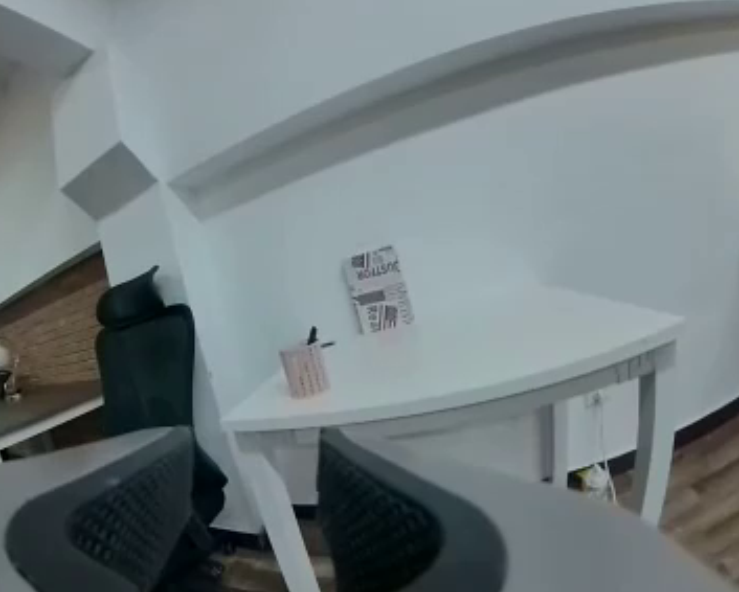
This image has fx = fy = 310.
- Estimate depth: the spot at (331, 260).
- ~1084 millimeters
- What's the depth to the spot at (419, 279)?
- ~1064 millimeters
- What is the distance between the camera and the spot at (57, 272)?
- ~1181 millimeters
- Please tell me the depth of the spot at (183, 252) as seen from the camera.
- ~976 millimeters
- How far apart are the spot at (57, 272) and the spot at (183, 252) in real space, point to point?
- ~1061 millimeters
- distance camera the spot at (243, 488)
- ~993 millimeters
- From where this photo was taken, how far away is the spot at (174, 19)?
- ~863 millimeters
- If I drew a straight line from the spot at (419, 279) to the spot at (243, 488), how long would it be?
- ~954 millimeters
